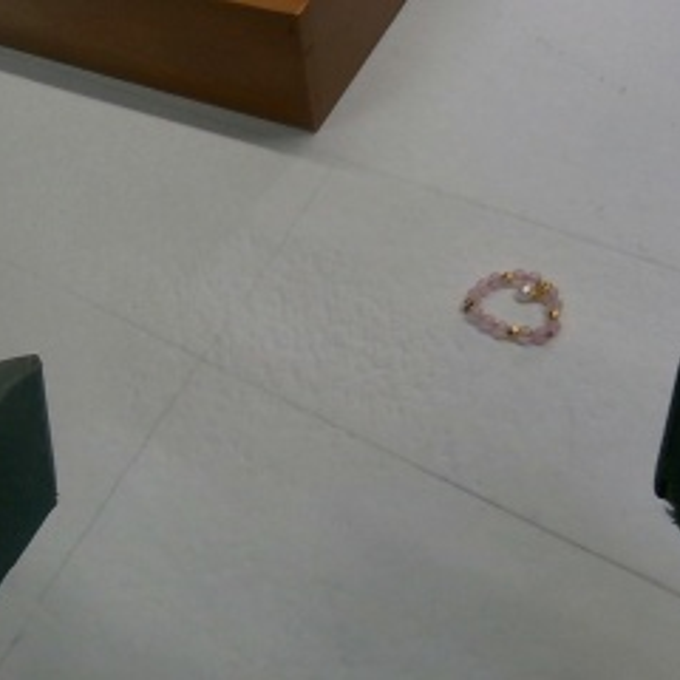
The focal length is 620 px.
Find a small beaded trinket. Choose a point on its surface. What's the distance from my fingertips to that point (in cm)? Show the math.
Where the fingertips would meet: at (345, 375), depth: about 11.2 cm
Small beaded trinket: at (536, 290), depth: about 19.3 cm
Ahead = object depth - fingertip depth = 19.3 - 11.2 = 8.1 cm
Right of the fingertips: about 6.6 cm
Down from the fingertips: about -2.2 cm
Total distance = sqrt(ahead^2 + right^2 + down^2) = sqrt(8.1^2 + 6.6^2 + (-2.2)^2) = 10.7 cm
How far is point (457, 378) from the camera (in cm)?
18.3
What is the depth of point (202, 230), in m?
0.22
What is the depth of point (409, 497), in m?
0.17
